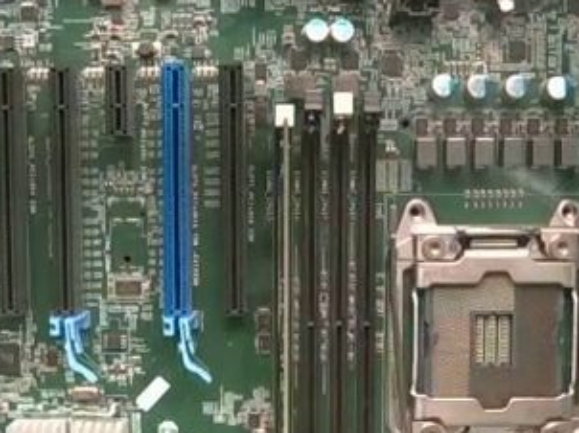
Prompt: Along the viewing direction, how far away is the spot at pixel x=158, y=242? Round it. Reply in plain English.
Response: About 28 cm from the camera.

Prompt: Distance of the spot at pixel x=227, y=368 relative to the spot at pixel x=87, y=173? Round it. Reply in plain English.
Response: Around 9 cm, point to point.

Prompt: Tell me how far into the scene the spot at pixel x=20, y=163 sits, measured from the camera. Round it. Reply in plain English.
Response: 27 cm from the camera.

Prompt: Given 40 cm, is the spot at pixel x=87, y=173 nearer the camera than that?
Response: Yep

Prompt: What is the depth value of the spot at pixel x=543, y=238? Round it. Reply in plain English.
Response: 28 cm or so.

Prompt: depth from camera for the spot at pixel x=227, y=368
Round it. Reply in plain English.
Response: Its depth is about 28 cm.

